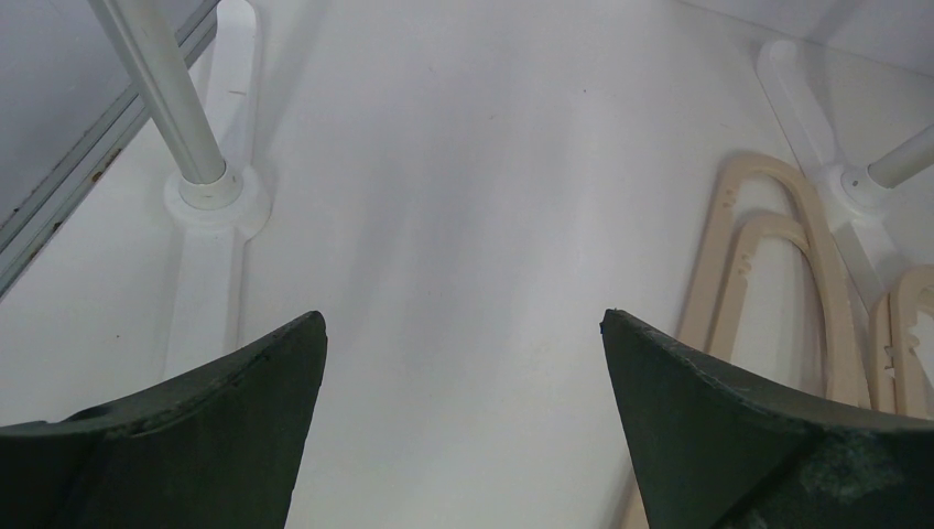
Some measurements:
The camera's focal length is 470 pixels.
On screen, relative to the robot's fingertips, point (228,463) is lower.
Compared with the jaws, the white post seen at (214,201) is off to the left.
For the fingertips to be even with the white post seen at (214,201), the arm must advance 13.9 cm.
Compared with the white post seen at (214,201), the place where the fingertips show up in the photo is lower.
